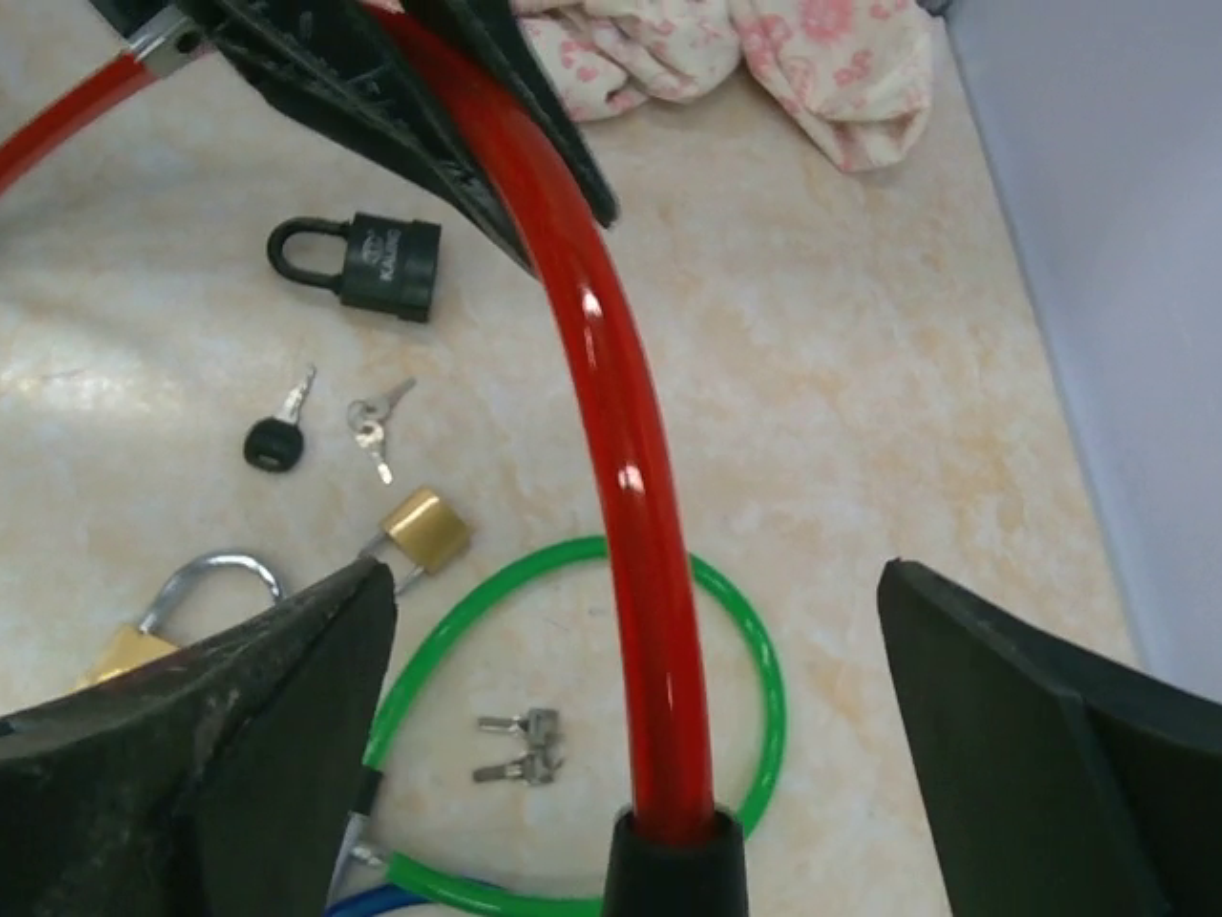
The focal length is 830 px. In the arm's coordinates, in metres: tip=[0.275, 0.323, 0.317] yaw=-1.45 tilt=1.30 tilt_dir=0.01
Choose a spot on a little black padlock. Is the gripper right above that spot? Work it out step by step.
Little black padlock: at (390, 258)
Where the gripper would land: (433, 731)
Error right in the image ≈ -0.054 m
Error up in the image ≈ 0.239 m
Image right, in the arm's axes = (cos(yaw), sin(yaw)) = (cos(-1.45), sin(-1.45)) = (0.121, -0.993)
Image up, in the arm's axes = (-sin(yaw), cos(yaw)) = (0.993, 0.121)
Move = error right × image right + error up × image up = -0.054 × (0.121, -0.993) + 0.239 × (0.993, 0.121) = (0.231, 0.083) m
Goal = tip + move = (0.275, 0.323) + (0.231, 0.083) = (0.506, 0.406) m
Length of the move = √(0.231² + 0.083²) = 0.245 m
Lined up (within 0.02 m)? 0.245 ≥ 0.02, so no
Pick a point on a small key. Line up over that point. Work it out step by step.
Small key: at (535, 725)
Where the gripper would land: (433, 731)
Error right in the image ≈ 0.050 m
Error up in the image ≈ 0.004 m
Image right, in the arm's axes = (cos(yaw), sin(yaw)) = (cos(-1.45), sin(-1.45)) = (0.121, -0.993)
Image up, in the arm's axes = (-sin(yaw), cos(yaw)) = (0.993, 0.121)
Move = error right × image right + error up × image up = 0.050 × (0.121, -0.993) + 0.004 × (0.993, 0.121) = (0.010, -0.049) m
Goal = tip + move = (0.275, 0.323) + (0.010, -0.049) = (0.285, 0.274) m
Length of the move = √(0.010² + (-0.049)²) = 0.050 m
Lined up already (within 0.02 m)? 0.050 ≥ 0.02, so no
